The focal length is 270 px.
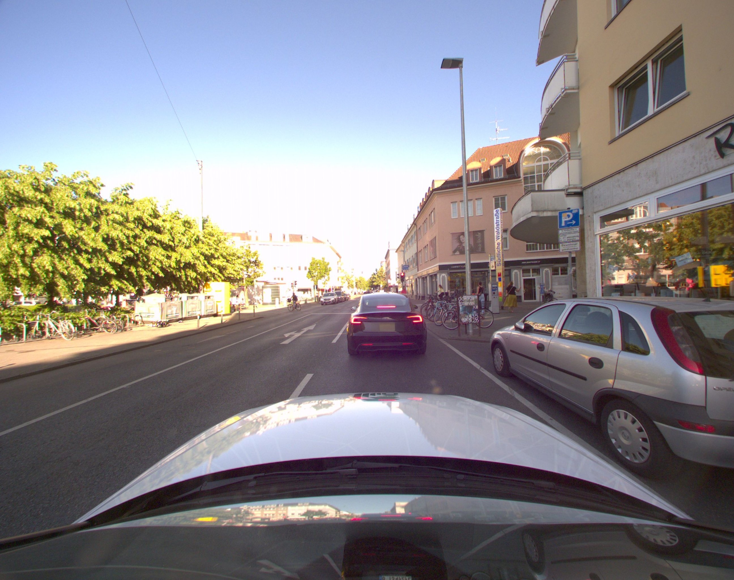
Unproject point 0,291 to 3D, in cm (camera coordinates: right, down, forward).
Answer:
(-1369, 11, 1011)

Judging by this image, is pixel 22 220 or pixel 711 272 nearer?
pixel 711 272

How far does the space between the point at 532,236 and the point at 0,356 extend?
1876 cm

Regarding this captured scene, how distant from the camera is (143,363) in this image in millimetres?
6557

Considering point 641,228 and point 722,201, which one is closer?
point 722,201

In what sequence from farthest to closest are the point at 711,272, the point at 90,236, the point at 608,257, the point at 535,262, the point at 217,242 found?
the point at 535,262
the point at 217,242
the point at 90,236
the point at 608,257
the point at 711,272

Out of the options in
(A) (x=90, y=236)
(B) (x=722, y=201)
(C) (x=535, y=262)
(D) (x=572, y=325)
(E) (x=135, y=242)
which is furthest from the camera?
(C) (x=535, y=262)

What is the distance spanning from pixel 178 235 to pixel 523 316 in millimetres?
18333

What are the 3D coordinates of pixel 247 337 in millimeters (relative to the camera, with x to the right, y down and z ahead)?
(-4493, 1755, 9899)

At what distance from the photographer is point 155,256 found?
14.4 m

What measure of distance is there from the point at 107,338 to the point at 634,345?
15188 mm

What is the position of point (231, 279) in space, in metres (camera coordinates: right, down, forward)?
(-11.61, -0.72, 22.73)

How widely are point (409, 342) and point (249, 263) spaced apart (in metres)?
33.4

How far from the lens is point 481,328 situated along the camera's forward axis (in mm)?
9617

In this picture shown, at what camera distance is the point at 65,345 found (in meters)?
9.35

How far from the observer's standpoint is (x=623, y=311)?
2558mm

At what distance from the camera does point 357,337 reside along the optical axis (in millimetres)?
5904

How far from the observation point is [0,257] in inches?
355

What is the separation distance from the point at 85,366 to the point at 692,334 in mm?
10650

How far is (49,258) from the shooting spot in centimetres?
979

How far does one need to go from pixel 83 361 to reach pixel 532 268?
92.5ft

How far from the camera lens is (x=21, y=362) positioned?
23.1 feet

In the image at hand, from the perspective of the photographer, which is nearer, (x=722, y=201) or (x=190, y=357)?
(x=722, y=201)
